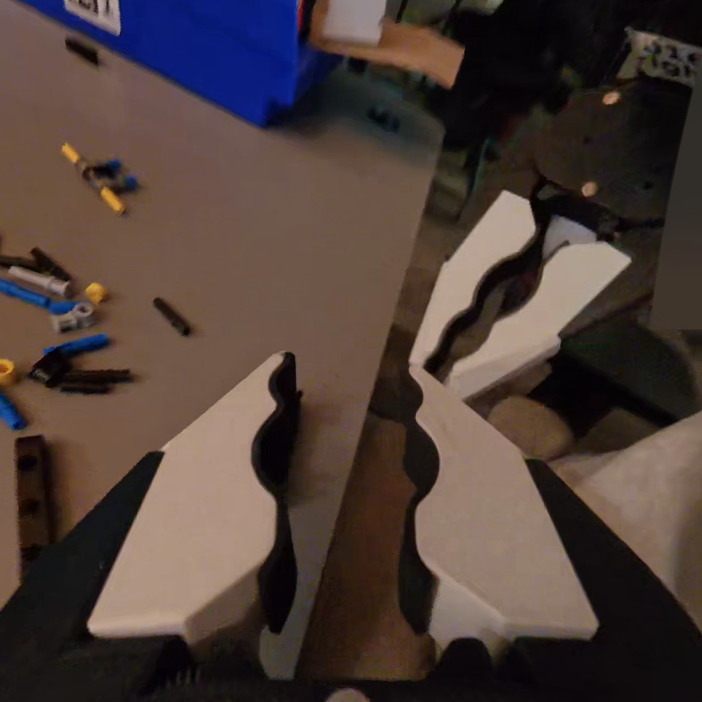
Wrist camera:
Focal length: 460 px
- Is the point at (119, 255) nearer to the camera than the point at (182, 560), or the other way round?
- The point at (182, 560), I think.
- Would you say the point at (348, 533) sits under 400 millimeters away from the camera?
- yes
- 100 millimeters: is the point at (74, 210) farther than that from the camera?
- yes
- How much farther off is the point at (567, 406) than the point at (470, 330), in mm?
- The point at (567, 406) is 175 millimeters farther back.
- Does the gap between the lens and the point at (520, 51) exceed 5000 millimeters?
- no
